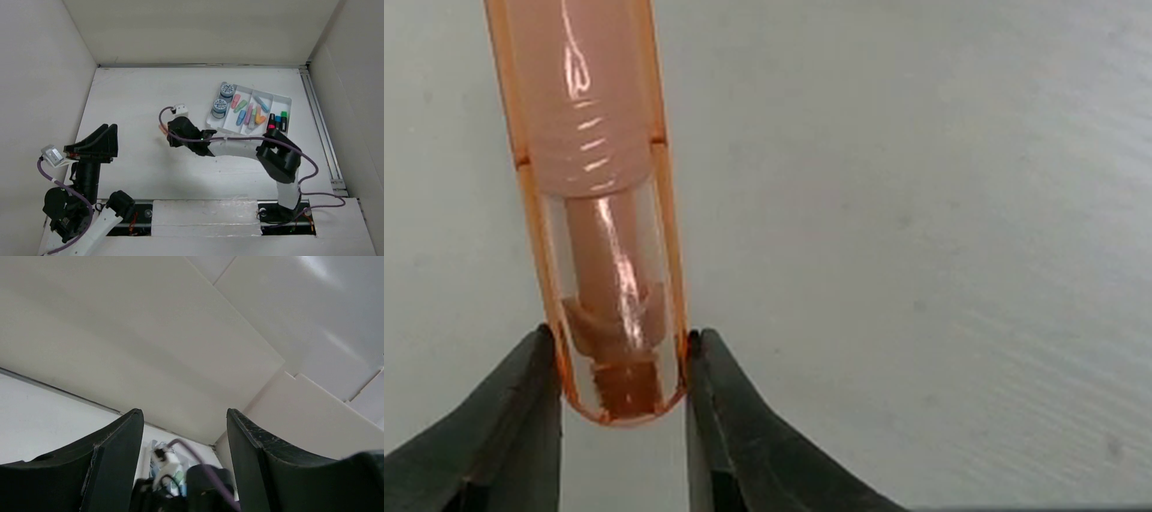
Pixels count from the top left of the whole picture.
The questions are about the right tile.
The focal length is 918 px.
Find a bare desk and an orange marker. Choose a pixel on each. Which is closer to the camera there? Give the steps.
Bare desk: pixel (1074, 19), depth ≈ 19.4 cm
Orange marker: pixel (586, 114), depth ≈ 14.4 cm
Compare the depths: 14.4 < 19.4
Answer: orange marker
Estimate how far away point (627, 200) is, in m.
0.144
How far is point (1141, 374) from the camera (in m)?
0.188
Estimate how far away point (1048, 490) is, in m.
0.192
